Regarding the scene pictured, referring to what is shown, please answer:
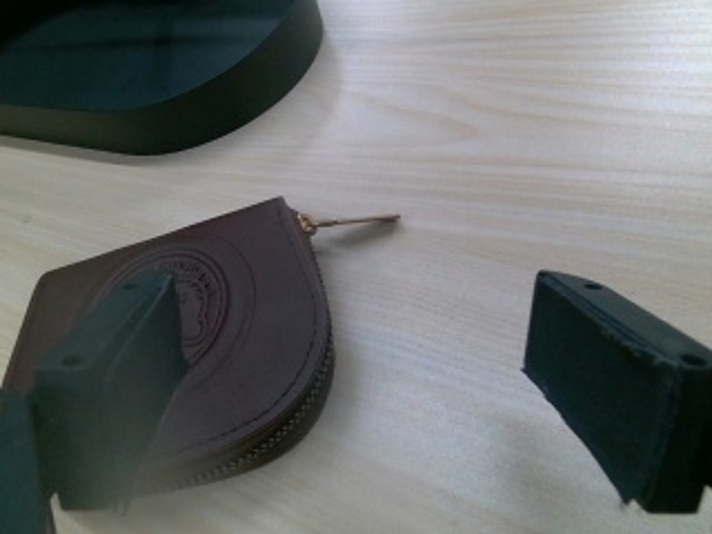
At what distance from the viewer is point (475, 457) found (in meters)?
0.135

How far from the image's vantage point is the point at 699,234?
0.517ft

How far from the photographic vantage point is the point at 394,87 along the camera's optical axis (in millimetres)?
226

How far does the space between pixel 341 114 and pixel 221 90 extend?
0.185 feet

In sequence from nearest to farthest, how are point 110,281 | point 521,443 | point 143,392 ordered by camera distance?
point 143,392 → point 521,443 → point 110,281

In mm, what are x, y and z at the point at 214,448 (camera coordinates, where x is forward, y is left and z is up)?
(124, 37, -48)

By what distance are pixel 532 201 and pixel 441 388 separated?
7.6 centimetres

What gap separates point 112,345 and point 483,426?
0.346 feet

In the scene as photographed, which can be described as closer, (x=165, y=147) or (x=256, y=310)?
(x=256, y=310)

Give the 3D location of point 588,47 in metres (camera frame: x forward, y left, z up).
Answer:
(0.213, -0.097, 0.093)

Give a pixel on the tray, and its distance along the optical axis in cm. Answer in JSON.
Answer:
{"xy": [119, 67], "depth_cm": 29.1}

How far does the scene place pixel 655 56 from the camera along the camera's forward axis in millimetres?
202

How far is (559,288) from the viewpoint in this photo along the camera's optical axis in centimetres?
9.1

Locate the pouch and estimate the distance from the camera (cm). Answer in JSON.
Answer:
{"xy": [219, 277], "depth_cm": 15.3}

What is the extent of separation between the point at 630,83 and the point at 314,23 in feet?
0.488

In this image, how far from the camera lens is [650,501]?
7.2cm

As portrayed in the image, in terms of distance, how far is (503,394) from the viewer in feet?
0.468

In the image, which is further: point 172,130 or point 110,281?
point 172,130

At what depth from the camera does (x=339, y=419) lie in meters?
0.148
